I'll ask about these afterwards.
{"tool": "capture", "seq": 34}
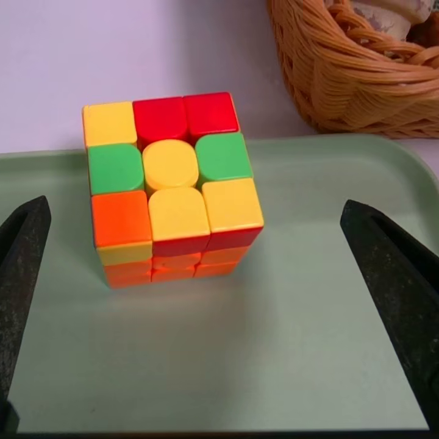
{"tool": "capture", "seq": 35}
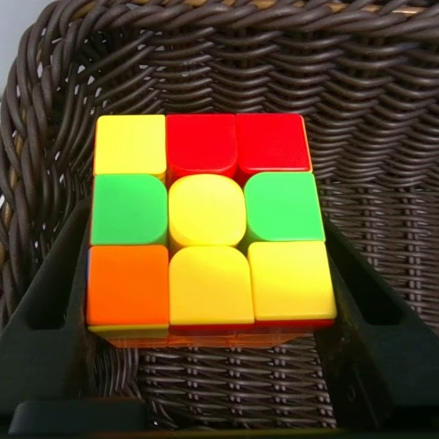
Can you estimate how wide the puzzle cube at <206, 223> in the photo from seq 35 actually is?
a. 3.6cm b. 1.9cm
b
